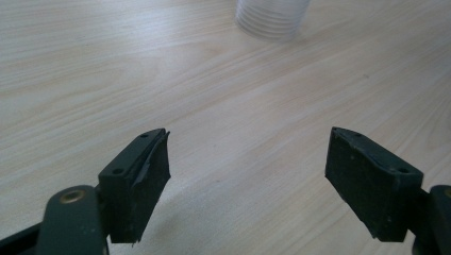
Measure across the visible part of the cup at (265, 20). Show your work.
True size ≈ 6.4 cm
Endpoints: (235, 20), (301, 20)
Apparent size = 301 - 235 = 66 px
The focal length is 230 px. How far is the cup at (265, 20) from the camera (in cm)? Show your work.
Distance = focal length × true size / apparent size = 230 × 6.4 / 66 = 22.3 cm
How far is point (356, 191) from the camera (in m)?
0.080
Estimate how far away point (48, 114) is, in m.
0.145
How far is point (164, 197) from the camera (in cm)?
12.9
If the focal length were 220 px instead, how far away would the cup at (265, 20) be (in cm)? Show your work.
Distance = focal length × true size / apparent size = 220 × 6.4 / 66 = 21.3 cm
